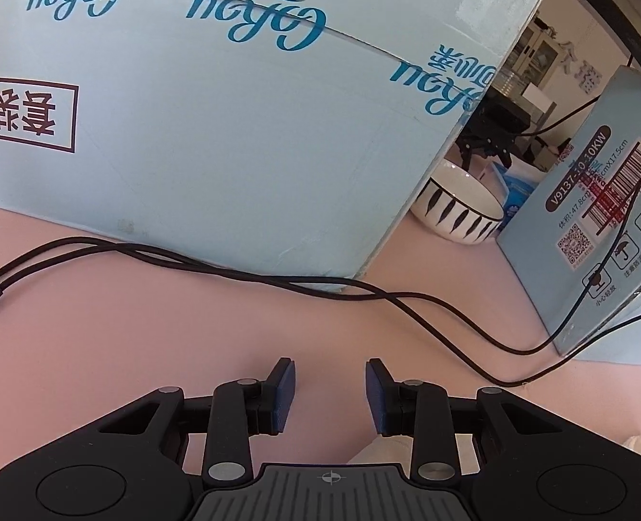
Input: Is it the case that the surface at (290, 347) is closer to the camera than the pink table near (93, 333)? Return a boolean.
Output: false
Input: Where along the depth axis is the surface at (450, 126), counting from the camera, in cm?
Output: 14.3 centimeters
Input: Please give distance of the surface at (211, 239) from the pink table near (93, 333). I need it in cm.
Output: 7.8 centimeters
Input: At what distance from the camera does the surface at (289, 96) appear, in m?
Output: 0.135 meters
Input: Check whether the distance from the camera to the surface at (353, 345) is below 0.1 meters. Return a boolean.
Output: false
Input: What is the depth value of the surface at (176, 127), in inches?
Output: 5.5 inches
